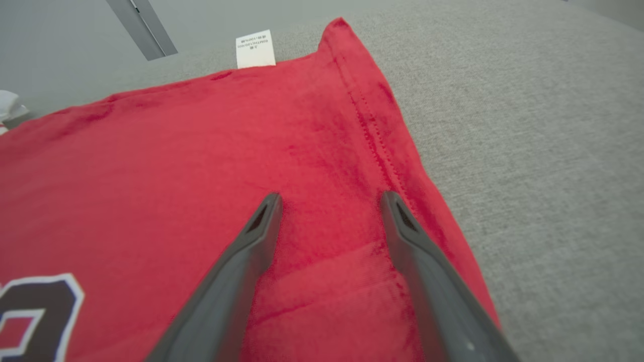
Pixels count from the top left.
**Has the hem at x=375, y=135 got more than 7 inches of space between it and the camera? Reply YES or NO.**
NO

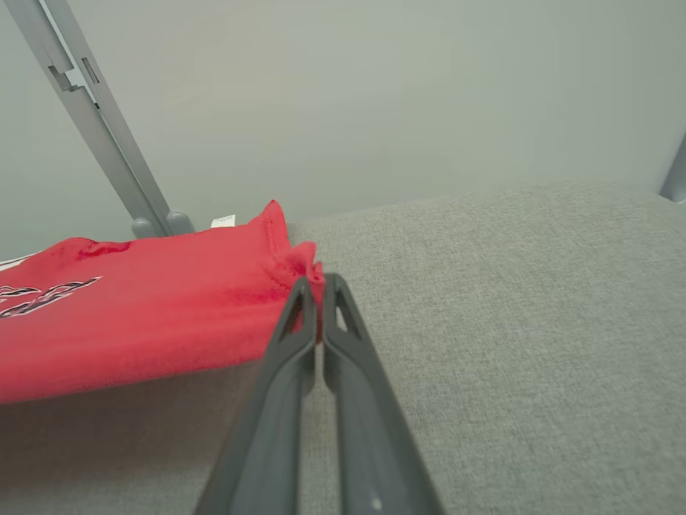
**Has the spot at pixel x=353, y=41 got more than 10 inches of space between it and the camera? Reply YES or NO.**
YES

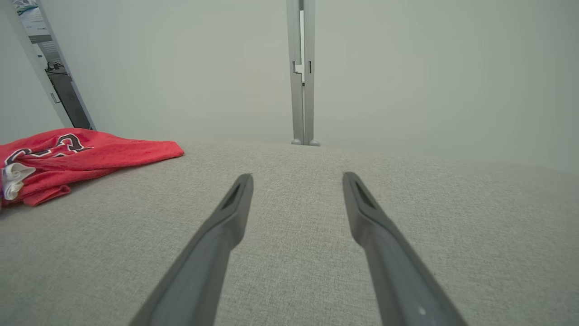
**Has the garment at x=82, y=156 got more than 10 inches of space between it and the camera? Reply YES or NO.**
YES

